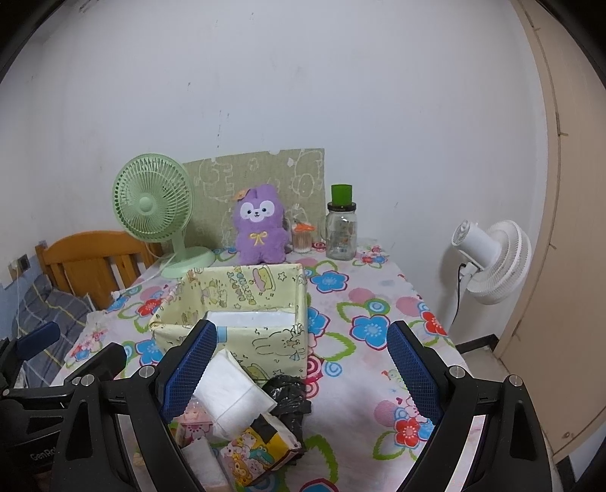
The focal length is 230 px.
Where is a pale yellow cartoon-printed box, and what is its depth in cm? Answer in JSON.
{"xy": [260, 296], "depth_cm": 38.3}
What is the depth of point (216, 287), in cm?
37.8
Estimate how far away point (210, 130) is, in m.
0.565
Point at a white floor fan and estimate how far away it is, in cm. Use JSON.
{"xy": [499, 251], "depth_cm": 51.7}
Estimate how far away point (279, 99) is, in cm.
53.7
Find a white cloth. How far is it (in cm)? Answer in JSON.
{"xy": [230, 397], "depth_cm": 20.3}
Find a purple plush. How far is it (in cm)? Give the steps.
Position in the image: (261, 238)
Opposite edges: (235, 226), (282, 223)
Span in pixels = sqrt((282 - 235)**2 + (226 - 223)**2) = 47 px
True span ~ 12.5 cm
Depth = focal length * true span / span in pixels = 230 * 12.5 / 47 = 61.2 cm
